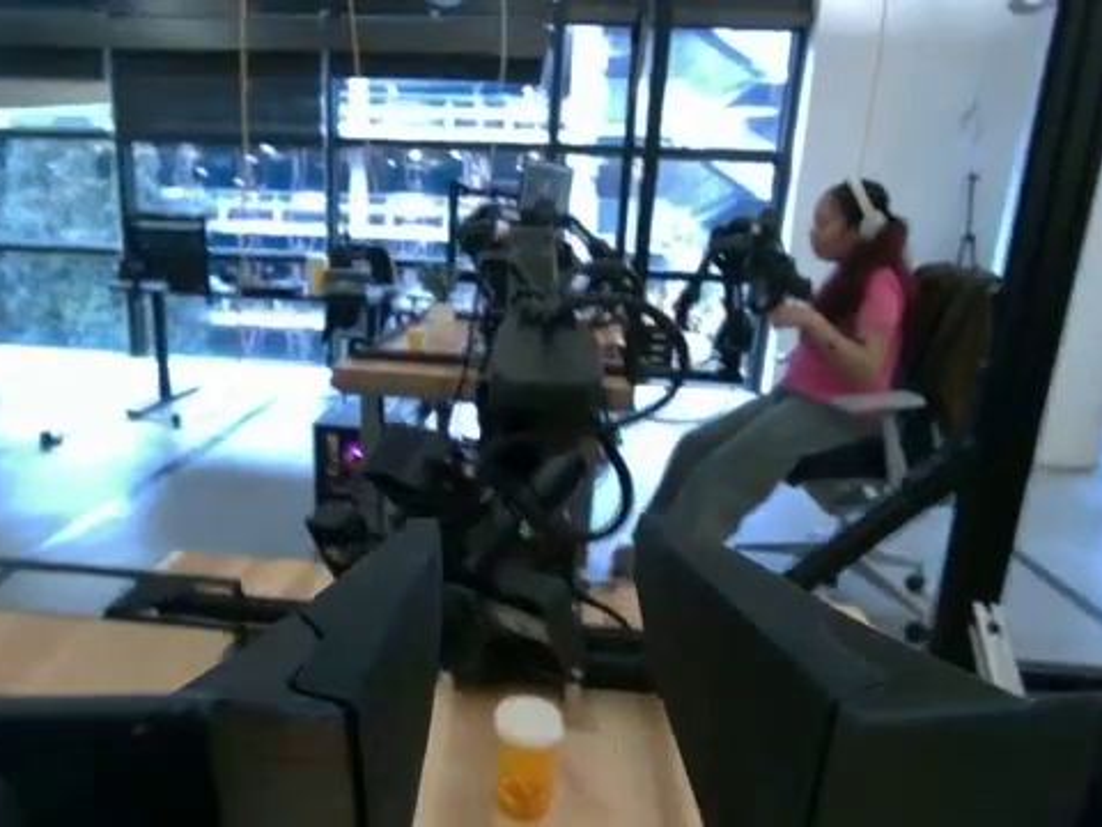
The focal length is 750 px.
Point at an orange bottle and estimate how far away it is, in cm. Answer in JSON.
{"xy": [526, 754], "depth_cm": 48.6}
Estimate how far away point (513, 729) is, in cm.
49.1
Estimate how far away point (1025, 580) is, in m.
2.68
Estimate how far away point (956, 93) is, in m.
3.67
